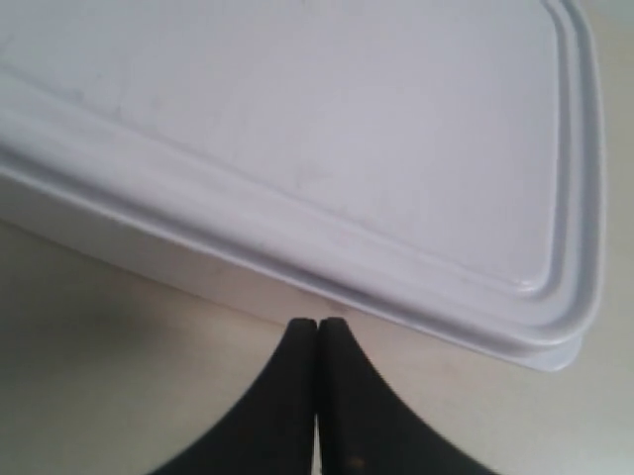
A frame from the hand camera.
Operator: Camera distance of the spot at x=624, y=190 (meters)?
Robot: 0.236m.
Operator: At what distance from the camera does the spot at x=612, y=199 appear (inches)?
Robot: 9.1in.
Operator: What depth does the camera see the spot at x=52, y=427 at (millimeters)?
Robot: 121mm.
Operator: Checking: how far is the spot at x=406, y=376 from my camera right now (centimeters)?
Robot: 16.0cm.
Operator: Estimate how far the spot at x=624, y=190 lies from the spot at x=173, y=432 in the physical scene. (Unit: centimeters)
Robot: 22.5cm.
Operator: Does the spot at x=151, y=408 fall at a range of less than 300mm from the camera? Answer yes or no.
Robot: Yes.
